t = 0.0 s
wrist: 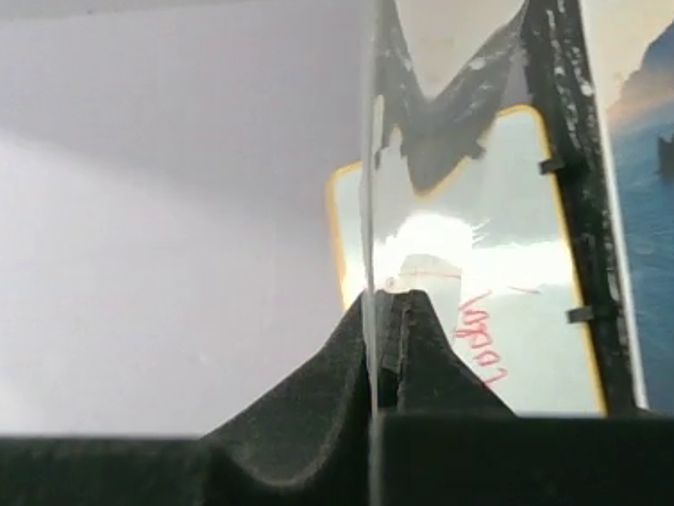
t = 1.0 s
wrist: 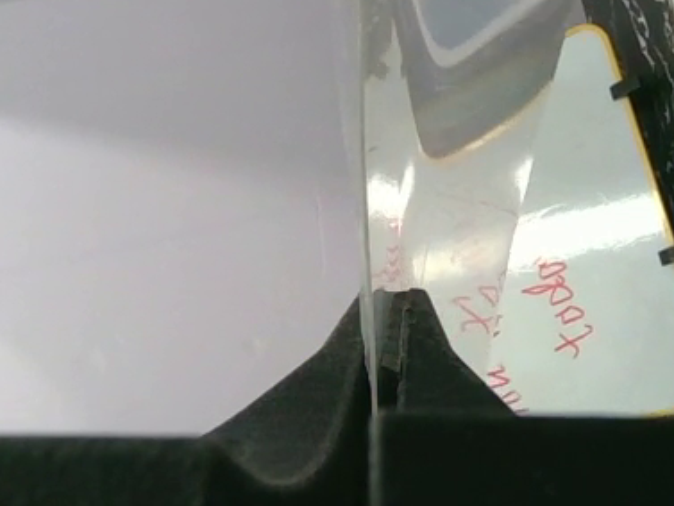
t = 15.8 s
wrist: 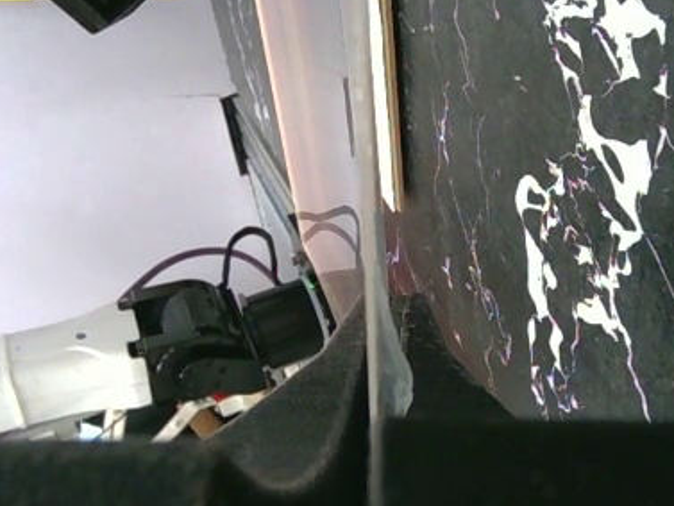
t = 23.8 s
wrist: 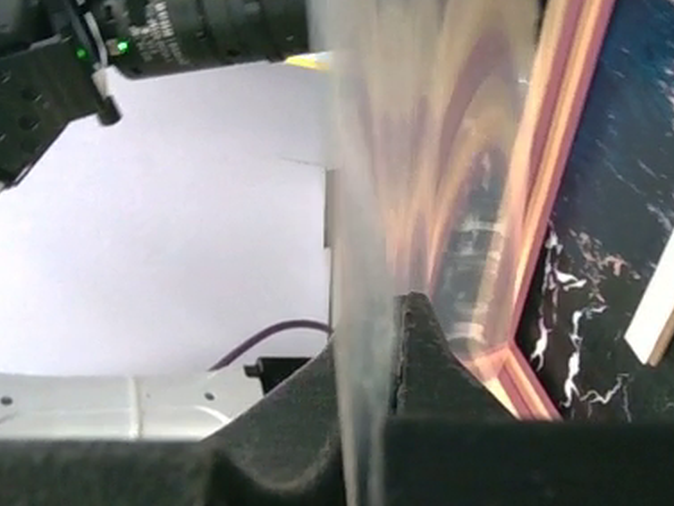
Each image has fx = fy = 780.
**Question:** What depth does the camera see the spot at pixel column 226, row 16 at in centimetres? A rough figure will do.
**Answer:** About 32 centimeters

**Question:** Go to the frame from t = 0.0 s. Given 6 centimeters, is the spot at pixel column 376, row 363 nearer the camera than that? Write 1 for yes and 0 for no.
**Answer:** 0

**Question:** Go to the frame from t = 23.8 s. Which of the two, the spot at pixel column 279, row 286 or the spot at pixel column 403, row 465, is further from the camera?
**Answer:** The spot at pixel column 279, row 286

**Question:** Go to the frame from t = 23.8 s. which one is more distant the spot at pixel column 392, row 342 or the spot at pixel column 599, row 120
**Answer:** The spot at pixel column 599, row 120

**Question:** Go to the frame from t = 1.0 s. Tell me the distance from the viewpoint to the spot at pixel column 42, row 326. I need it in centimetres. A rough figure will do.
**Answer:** About 83 centimeters

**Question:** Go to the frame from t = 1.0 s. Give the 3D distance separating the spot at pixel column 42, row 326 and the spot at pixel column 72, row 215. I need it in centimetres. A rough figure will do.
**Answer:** About 12 centimeters

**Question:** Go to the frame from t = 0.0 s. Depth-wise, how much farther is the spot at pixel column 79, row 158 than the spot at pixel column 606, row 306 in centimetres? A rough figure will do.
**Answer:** About 21 centimeters

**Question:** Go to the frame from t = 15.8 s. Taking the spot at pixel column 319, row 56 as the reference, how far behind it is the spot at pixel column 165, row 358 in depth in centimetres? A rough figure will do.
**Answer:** About 18 centimeters

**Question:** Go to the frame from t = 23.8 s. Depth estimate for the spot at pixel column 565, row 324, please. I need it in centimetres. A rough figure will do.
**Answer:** About 40 centimeters

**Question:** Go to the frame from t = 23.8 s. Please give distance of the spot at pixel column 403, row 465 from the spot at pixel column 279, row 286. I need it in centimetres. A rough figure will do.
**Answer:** About 87 centimeters

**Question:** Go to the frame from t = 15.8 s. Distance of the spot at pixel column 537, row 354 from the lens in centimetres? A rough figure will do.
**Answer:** About 25 centimeters

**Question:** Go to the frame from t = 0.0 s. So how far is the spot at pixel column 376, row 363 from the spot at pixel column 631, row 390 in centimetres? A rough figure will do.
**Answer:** About 64 centimeters

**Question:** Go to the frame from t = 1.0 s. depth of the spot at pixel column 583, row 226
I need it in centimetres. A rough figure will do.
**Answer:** About 67 centimeters

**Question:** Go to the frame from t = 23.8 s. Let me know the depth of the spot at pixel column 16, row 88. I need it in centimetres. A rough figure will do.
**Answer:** About 32 centimeters

